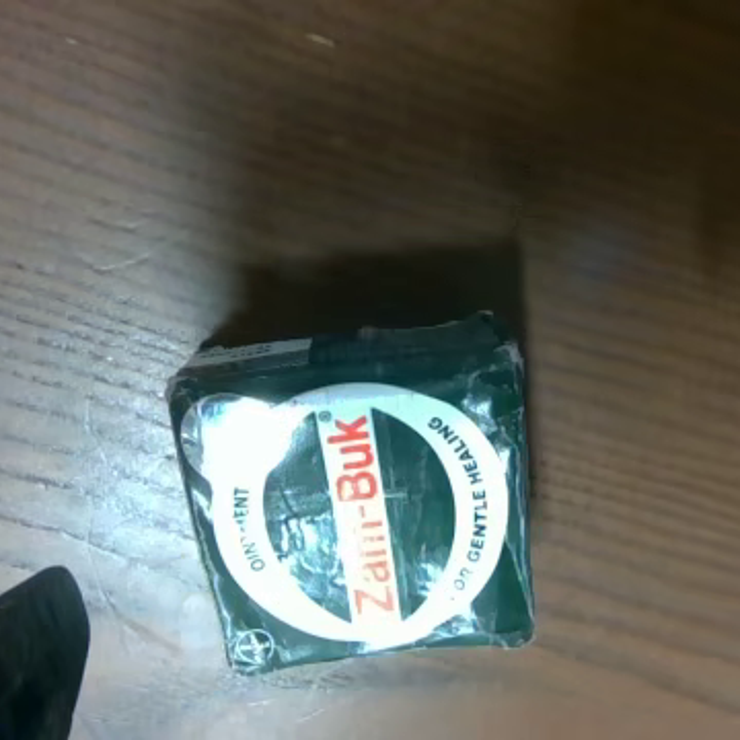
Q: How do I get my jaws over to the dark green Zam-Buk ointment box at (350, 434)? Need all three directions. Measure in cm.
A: In the end effector's own frame, reaching the dark green Zam-Buk ointment box takes a move of 1.0 cm to the left, 1.2 cm up and 3.0 cm forward.
